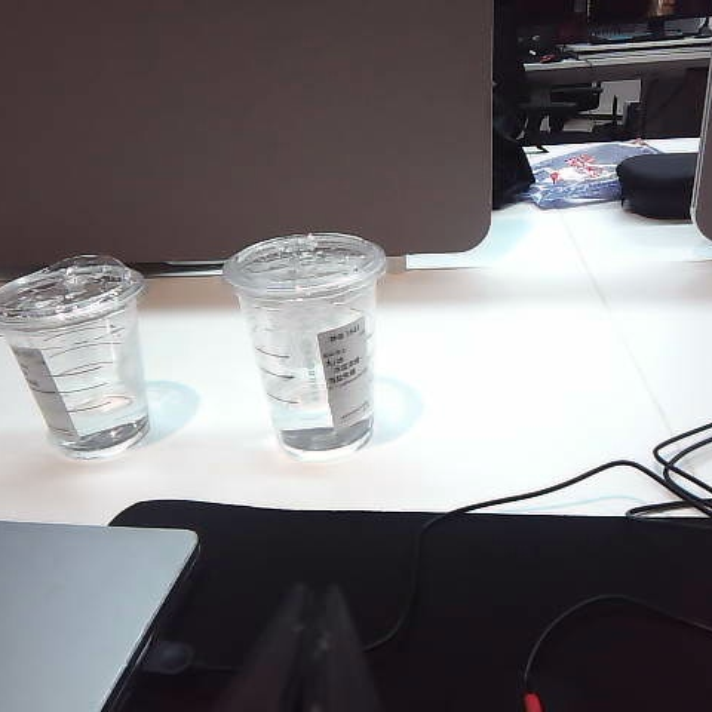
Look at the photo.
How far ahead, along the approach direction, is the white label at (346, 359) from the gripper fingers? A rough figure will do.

27 centimetres

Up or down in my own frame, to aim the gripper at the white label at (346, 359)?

down

